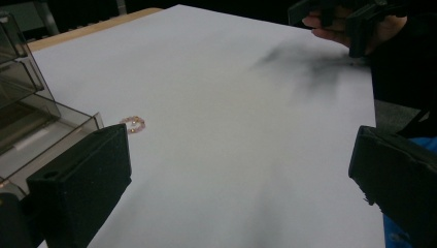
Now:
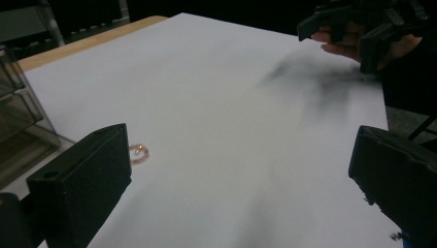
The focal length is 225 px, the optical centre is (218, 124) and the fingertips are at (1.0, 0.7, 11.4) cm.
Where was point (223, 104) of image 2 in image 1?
[217, 84]
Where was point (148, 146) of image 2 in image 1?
[144, 118]
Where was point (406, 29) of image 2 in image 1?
[389, 9]
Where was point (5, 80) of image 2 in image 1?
[7, 47]
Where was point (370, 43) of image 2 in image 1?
[355, 23]
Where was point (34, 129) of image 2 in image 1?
[34, 99]
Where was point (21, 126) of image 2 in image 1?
[19, 96]
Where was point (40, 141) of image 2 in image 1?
[39, 111]
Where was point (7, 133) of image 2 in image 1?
[5, 102]
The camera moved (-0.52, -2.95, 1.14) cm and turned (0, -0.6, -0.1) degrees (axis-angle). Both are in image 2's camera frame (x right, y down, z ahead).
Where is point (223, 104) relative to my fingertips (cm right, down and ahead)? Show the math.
In image 1: (217, 84)
Lens distortion: small
Corrected for the turn = (217, 84) rotated by (0, 0.6, 0.1) degrees = (219, 84)
Shift in y = 84 - 104 = -20 px
Pixels from centre = 84 - 124 = -40 px
Depth = (focal length * move down - pixels from centre * move ahead) / shift = (225 * (-2.95) - (-40) * 1.14) / (-20) = (-663.75 - (-45.6)) / (-20) = -618.15 / (-20) = 30.9 cm
Right of the camera = (x - centre x) * depth / focal length = (223 - 218) * 30.9 / 225 = 0.7 cm
Down from the camera = (y - centre y) * depth / focal length = (104 - 124) * 30.9 / 225 = -2.7 cm
Offset = (right, down, depth) - fingertips = (0.7, -2.7, 30.9) - (1.0, 0.7, 11.4) = (-0.3, -3.4, 19.5) cm
Between the fingers? no
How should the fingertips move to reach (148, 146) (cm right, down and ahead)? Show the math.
In image 1: (144, 118)
Lens distortion: small
Corrected for the turn = (144, 118) rotated by (0, 0.6, 0.1) degrees = (147, 118)
Shift in y = 118 - 146 = -28 px
Pixels from centre = 118 - 124 = -6 px
Depth = (focal length * move down - pixels from centre * move ahead) / shift = (225 * (-2.95) - (-6) * 1.14) / (-28) = (-663.75 - (-6.84)) / (-28) = -656.91 / (-28) = 23.5 cm
Right of the camera = (x - centre x) * depth / focal length = (148 - 218) * 23.5 / 225 = -7.3 cm
Down from the camera = (y - centre y) * depth / focal length = (146 - 124) * 23.5 / 225 = 2.3 cm
Offset = (right, down, depth) - fingertips = (-7.3, 2.3, 23.5) - (1.0, 0.7, 11.4) = (-8.3, 1.6, 12.1) cm
Between the fingers? no
